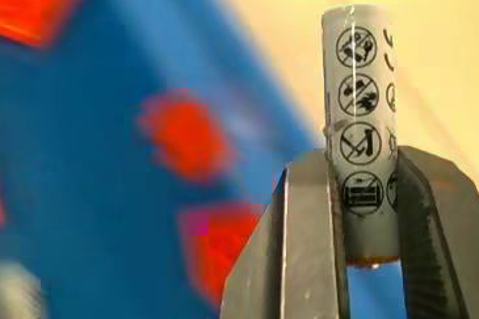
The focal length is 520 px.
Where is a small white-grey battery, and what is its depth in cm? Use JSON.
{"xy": [358, 50], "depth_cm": 9.8}
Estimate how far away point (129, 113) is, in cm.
20.7
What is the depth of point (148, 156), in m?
0.201
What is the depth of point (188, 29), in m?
0.228
